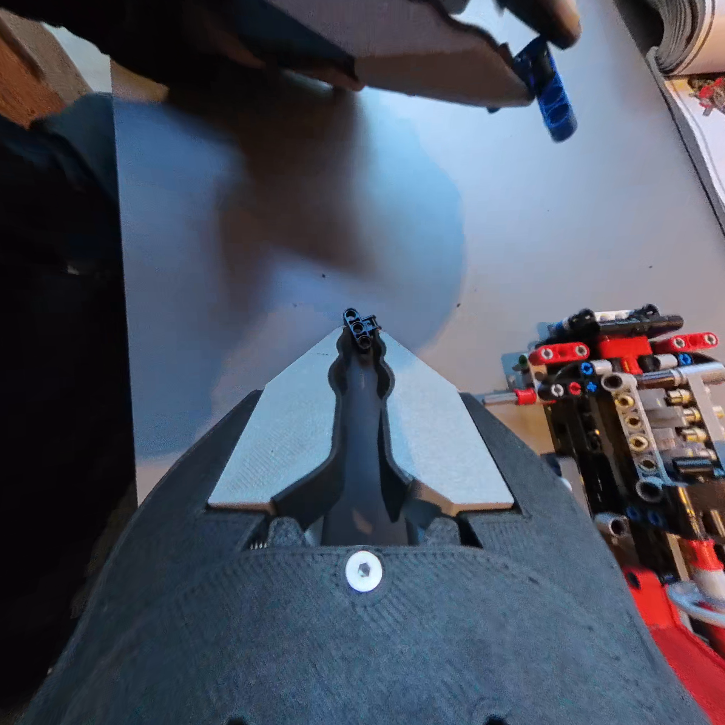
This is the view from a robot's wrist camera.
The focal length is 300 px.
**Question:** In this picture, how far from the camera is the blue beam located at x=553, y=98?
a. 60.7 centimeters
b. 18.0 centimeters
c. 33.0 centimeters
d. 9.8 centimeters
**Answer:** d

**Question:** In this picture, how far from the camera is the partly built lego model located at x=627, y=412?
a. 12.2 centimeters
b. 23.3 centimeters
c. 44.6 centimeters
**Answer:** a

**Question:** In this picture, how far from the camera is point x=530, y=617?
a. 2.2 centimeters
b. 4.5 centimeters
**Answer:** b

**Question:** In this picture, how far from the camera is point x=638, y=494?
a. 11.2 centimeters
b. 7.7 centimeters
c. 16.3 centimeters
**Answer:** a

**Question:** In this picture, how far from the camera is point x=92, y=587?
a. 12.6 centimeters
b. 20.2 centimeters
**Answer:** b

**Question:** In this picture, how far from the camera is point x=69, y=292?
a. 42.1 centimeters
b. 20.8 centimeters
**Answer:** b

